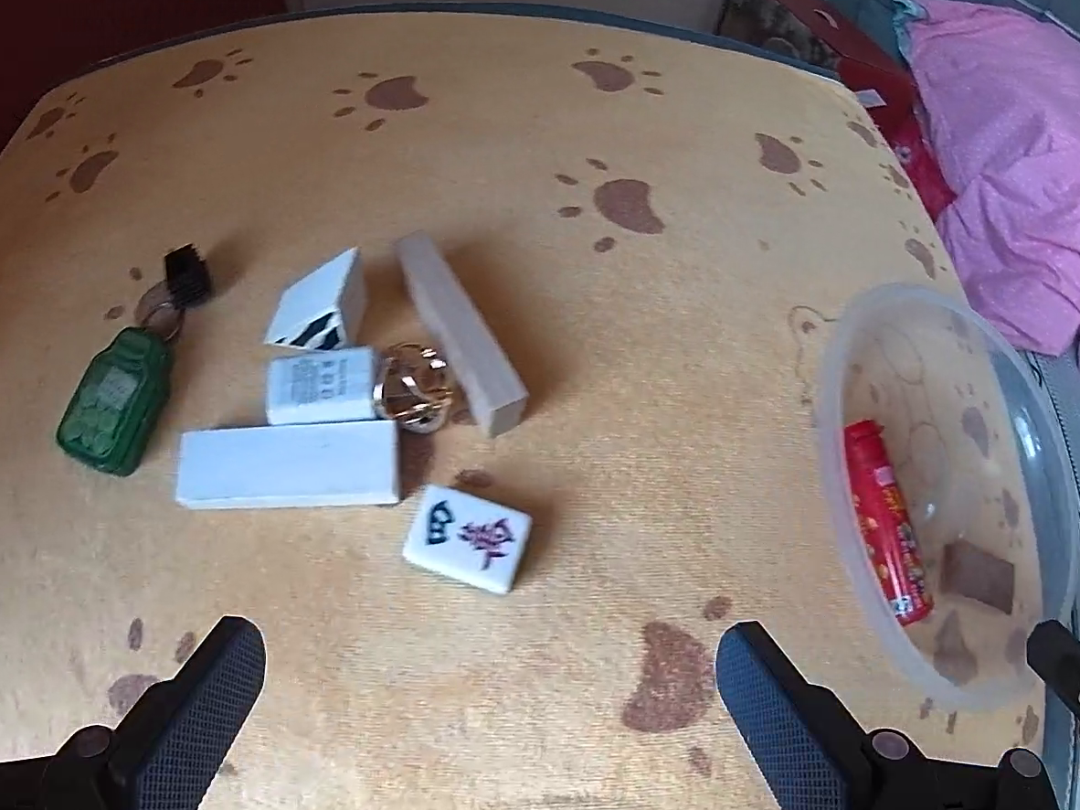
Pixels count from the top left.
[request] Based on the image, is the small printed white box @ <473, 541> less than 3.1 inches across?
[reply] Yes.
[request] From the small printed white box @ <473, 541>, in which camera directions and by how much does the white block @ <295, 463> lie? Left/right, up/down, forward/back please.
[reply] Left 2.7 inches, up 1.1 inches, forward 0.4 inches.
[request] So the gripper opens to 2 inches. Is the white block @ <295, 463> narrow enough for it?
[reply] Yes.
